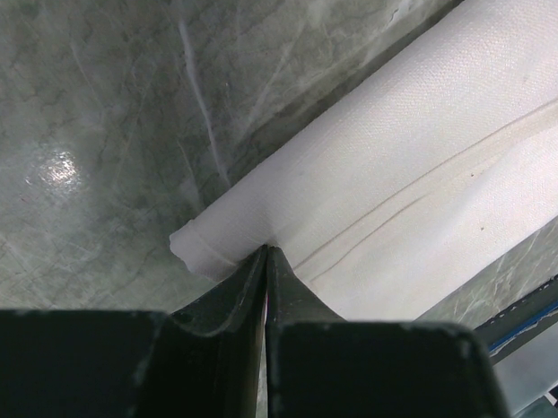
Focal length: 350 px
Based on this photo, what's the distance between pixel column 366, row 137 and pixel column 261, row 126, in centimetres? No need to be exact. roughly 4 cm
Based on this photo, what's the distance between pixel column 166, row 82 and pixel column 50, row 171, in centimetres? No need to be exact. roughly 4 cm
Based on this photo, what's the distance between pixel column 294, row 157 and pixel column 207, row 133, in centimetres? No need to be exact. roughly 3 cm
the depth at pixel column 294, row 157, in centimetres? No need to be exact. roughly 13 cm
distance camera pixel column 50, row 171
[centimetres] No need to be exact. roughly 10 cm
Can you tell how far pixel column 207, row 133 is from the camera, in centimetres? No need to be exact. roughly 12 cm
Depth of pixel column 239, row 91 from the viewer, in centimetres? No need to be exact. roughly 11 cm
